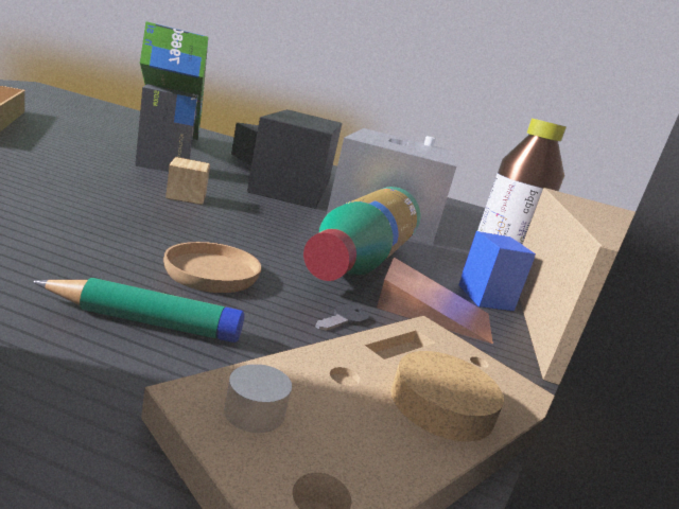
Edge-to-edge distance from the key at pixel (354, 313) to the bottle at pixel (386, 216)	1.6 centimeters
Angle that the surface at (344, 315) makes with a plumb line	87 degrees
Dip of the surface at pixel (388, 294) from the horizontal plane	90 degrees
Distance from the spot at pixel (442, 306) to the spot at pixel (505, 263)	6.4 centimeters
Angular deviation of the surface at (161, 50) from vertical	24 degrees
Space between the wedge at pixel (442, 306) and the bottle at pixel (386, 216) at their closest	0.4 centimeters
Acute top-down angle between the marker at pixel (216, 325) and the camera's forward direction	87 degrees
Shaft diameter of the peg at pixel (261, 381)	2.1 centimeters
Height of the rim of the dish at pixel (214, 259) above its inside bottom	0.7 centimeters
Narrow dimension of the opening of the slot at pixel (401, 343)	1.3 centimeters
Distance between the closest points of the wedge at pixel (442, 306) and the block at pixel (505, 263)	0.7 centimeters
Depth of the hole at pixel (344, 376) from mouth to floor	0.3 centimeters
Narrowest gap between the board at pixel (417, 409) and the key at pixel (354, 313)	2.2 centimeters
